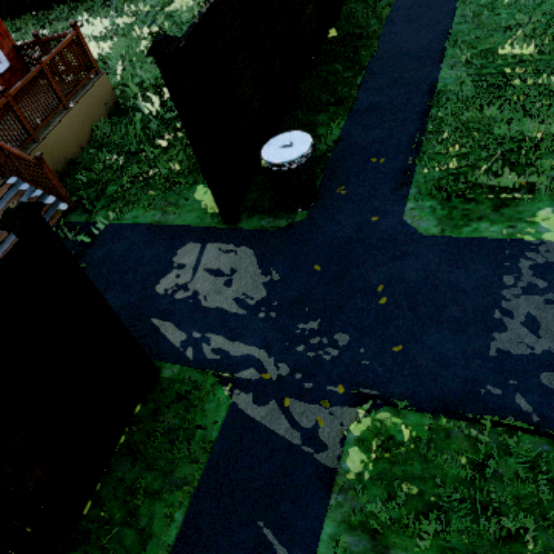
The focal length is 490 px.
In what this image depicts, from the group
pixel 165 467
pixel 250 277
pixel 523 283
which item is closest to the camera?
pixel 165 467

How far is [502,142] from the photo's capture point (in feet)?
23.0

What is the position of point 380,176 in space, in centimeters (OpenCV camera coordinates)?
(137, -136, 711)

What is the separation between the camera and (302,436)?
4730 mm

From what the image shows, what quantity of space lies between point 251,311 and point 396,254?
1821 mm

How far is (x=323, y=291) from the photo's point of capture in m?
5.92

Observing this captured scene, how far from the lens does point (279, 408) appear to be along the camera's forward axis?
499 cm

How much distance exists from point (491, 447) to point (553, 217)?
9.49 ft

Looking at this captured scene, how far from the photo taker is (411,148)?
24.1 ft

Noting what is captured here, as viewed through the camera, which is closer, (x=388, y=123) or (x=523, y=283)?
(x=523, y=283)

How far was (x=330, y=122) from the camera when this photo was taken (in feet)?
27.5

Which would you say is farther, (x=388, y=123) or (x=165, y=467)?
(x=388, y=123)

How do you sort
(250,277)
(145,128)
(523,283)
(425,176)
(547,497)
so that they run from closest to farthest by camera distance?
1. (547,497)
2. (523,283)
3. (250,277)
4. (425,176)
5. (145,128)

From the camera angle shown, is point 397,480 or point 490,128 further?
point 490,128

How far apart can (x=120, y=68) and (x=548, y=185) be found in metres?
10.2

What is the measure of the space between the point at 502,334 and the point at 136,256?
4785 millimetres

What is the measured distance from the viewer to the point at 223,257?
22.0 ft

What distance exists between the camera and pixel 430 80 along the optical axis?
842 cm

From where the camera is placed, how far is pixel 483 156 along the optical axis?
272 inches

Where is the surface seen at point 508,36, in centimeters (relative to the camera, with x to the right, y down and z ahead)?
(363, -384, 877)

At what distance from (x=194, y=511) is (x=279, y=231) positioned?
3775 millimetres

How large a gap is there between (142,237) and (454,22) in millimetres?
6779

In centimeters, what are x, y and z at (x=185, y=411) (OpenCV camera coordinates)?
(-99, 145, 512)
